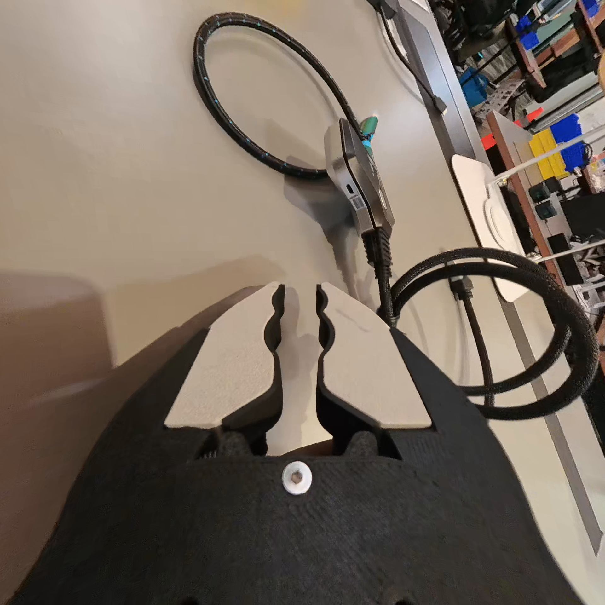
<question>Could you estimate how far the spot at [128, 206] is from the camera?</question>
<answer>0.12 m.</answer>
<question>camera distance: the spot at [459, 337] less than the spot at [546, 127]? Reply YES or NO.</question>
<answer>YES.</answer>
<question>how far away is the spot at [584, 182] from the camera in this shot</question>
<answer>2.56 m.</answer>
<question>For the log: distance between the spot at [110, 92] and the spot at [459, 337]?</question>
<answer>0.33 m.</answer>
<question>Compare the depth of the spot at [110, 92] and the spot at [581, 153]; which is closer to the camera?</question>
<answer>The spot at [110, 92].</answer>
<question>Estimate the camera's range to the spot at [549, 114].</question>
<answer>4.19 m.</answer>
